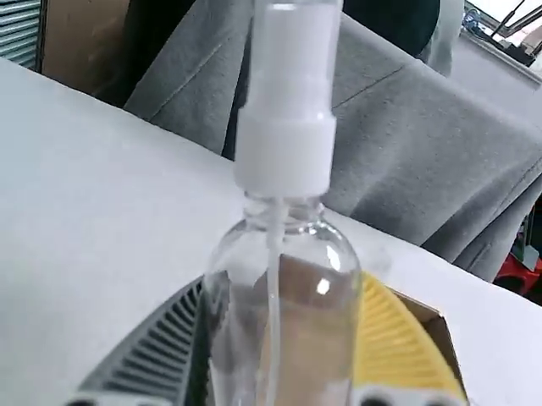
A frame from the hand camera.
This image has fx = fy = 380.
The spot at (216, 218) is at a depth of 36.3cm.
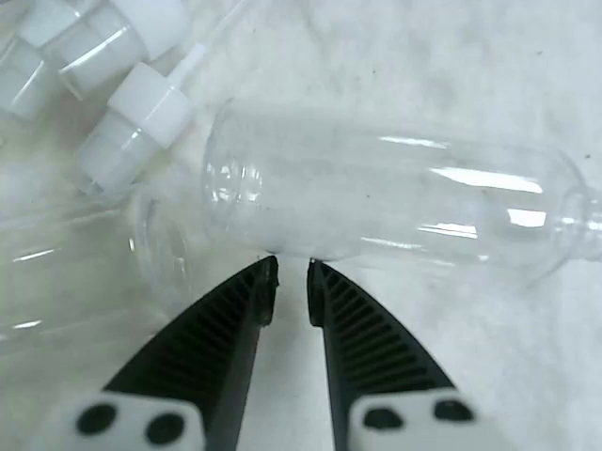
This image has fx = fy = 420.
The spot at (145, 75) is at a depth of 15.3cm.
